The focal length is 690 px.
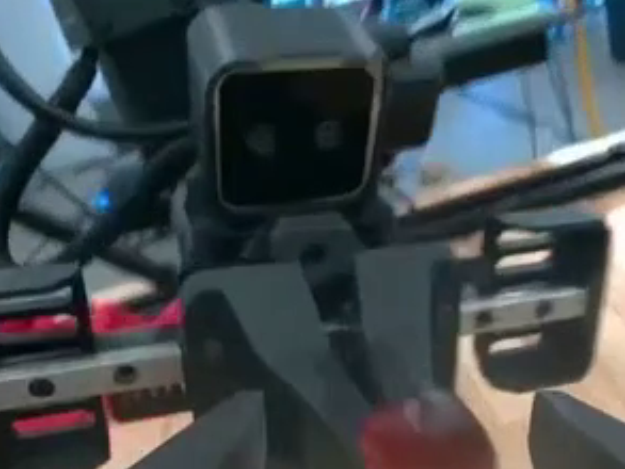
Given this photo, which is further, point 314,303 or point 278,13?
point 278,13

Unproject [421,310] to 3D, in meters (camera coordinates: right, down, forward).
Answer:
(0.027, 0.019, 0.172)

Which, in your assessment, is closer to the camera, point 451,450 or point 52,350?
point 451,450

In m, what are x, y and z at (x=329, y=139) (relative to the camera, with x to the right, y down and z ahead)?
(0.005, -0.026, 0.193)

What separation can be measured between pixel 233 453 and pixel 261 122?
0.117 meters

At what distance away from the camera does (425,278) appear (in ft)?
0.585

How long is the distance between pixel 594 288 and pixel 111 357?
0.139 meters

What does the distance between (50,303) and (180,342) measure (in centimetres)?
3.5

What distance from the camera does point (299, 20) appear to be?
0.192 m

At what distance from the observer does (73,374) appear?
173 mm

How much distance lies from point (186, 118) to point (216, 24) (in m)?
0.061

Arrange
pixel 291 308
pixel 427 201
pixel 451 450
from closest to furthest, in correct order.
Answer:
pixel 451 450 → pixel 291 308 → pixel 427 201

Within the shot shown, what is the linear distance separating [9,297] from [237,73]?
79 millimetres

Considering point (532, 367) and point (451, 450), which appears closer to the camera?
point (451, 450)

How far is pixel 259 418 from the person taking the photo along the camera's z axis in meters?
0.097

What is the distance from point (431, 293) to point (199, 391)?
0.208 feet

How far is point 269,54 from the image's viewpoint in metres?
0.176

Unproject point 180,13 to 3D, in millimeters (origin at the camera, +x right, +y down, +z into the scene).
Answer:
(-43, -71, 234)

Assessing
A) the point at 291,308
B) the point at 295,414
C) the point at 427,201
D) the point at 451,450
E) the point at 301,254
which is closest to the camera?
the point at 451,450

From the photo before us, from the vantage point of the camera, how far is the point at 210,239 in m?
0.192

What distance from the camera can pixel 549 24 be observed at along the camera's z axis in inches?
38.27

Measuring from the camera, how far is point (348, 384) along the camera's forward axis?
0.146 metres

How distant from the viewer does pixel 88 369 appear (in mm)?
173
